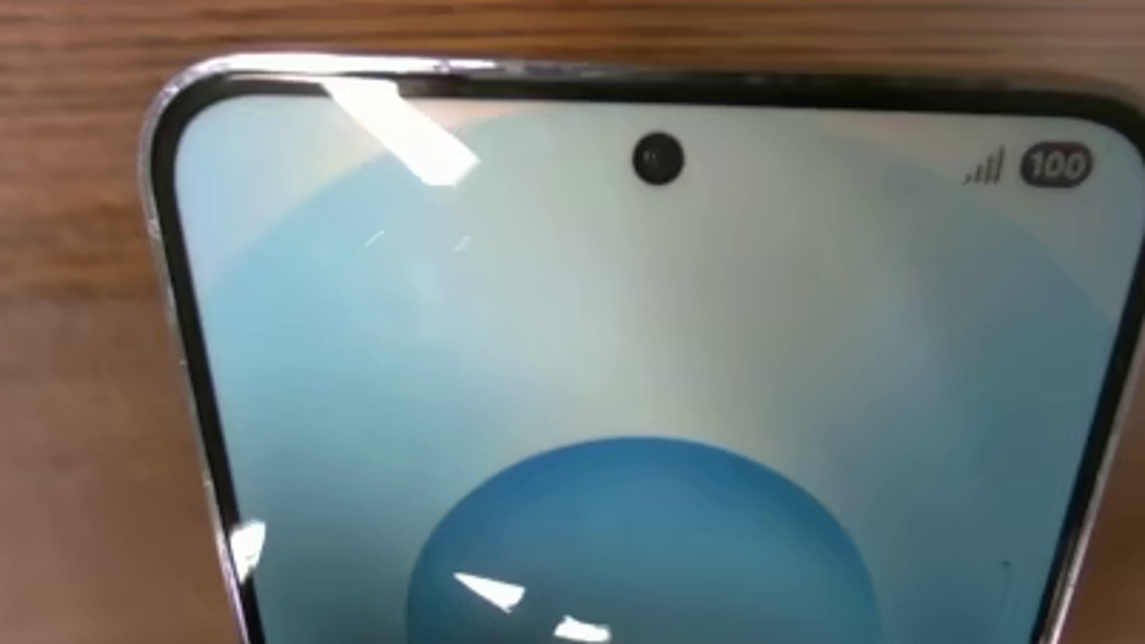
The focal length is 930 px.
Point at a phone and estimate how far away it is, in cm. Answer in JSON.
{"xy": [665, 343], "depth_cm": 6.7}
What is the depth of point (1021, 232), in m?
0.063
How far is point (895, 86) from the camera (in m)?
0.061
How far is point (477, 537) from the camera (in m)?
0.075
